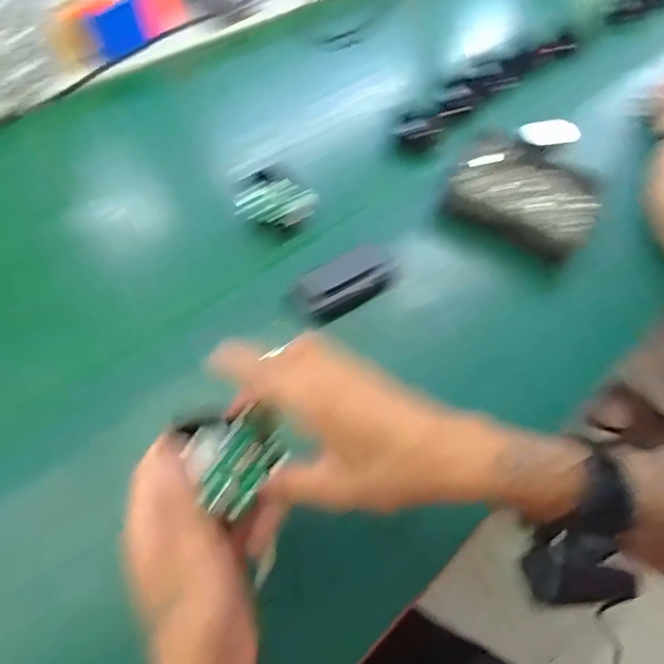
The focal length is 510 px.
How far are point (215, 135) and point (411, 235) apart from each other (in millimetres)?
582

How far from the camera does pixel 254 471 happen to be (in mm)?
322

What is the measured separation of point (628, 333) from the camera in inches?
29.29

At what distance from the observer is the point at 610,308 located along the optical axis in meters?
0.751

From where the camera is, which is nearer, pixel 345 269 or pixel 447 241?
pixel 345 269

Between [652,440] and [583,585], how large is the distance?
0.555 metres

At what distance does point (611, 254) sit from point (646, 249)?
0.051 m

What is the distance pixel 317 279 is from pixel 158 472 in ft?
0.755

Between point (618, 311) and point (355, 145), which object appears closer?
point (355, 145)

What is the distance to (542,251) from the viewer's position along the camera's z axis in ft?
1.805

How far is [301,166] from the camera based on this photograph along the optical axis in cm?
67.9

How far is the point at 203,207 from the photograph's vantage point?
3.684 feet

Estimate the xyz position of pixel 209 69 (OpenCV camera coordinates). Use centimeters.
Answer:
(-23.6, -51.2, 95.5)

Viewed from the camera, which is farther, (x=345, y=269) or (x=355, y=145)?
(x=355, y=145)

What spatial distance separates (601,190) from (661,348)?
23.8 cm

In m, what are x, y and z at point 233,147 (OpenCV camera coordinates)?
(-0.207, -0.394, 1.052)

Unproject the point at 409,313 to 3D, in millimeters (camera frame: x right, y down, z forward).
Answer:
(105, -30, 691)

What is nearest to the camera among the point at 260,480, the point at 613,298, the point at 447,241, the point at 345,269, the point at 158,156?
the point at 260,480

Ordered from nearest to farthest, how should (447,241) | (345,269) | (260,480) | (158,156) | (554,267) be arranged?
1. (260,480)
2. (345,269)
3. (554,267)
4. (447,241)
5. (158,156)

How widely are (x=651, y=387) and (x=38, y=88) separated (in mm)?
917

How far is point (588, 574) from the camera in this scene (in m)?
0.294

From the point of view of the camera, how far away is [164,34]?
2.425 feet

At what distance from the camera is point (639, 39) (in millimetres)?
872
